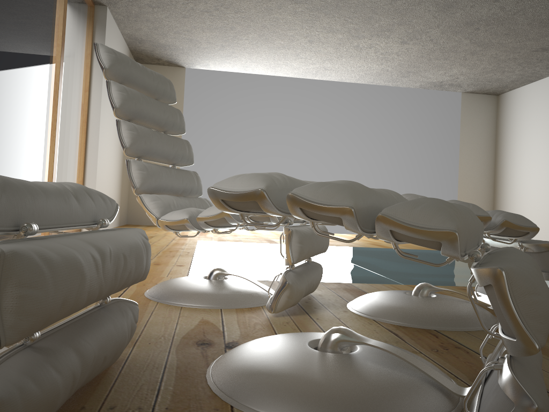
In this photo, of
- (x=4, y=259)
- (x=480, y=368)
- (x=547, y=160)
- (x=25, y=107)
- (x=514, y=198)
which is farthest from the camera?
(x=514, y=198)

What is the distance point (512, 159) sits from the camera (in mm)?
7573

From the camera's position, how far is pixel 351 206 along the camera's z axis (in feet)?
2.50

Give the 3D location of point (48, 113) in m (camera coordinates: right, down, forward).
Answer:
(-1.87, -0.64, 3.93)

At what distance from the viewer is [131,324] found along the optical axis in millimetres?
1029

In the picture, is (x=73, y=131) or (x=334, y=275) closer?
(x=334, y=275)

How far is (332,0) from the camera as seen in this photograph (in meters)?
4.73

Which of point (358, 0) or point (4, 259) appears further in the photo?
point (358, 0)

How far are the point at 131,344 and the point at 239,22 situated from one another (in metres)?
4.81

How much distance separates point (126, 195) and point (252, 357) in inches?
250

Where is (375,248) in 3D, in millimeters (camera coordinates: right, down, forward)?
(1040, 583, 4917)

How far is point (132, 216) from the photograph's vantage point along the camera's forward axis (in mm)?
7164

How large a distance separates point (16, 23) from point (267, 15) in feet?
8.86

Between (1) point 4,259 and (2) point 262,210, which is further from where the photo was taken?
(2) point 262,210

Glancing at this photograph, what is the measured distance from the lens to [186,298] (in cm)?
171

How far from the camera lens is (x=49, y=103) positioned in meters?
3.93

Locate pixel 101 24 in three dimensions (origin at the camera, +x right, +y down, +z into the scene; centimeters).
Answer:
(-187, -181, 513)

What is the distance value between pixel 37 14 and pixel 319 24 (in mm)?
2957

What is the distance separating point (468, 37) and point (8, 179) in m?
5.76

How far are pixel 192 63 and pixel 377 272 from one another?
5.15 metres

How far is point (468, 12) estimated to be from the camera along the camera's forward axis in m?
4.83

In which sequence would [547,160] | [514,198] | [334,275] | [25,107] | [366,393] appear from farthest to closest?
[514,198]
[547,160]
[25,107]
[334,275]
[366,393]

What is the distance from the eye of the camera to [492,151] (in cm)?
801
